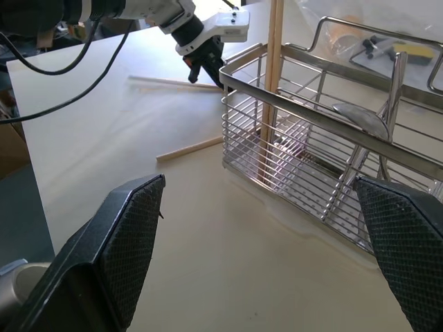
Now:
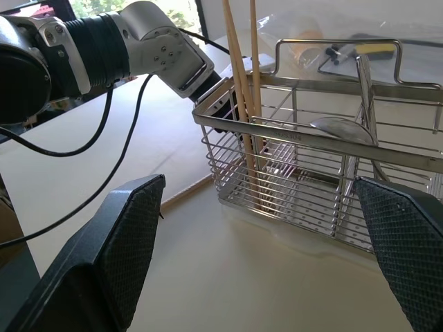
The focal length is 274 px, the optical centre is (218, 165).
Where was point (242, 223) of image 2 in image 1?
[240, 190]
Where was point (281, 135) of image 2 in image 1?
[302, 113]
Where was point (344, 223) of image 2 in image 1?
[337, 210]
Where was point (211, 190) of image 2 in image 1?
[215, 151]
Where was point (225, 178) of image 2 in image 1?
[235, 143]
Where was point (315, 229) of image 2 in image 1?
[308, 211]
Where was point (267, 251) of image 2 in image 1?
[258, 220]
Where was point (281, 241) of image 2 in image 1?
[273, 214]
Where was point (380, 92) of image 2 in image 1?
[408, 94]
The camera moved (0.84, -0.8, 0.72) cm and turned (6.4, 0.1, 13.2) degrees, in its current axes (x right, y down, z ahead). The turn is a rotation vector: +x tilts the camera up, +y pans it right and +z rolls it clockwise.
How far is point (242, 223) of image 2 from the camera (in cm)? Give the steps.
Same point in image 1: (240, 190)
Lens distortion: small
Without the rotation = (240, 190) rotated by (-6.4, -0.1, -13.2) degrees = (249, 215)
Shift in y = 215 − 223 = -8 px, too small to triangulate
Depth by eye ≈ 32.2 cm
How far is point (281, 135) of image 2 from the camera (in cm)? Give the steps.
Same point in image 1: (302, 113)
Lens distortion: small
Without the rotation = (302, 113) rotated by (-6.4, -0.1, -13.2) degrees = (290, 127)
Shift in x = 290 − 281 = 9 px, too small to triangulate
Depth by eye ≈ 20.3 cm
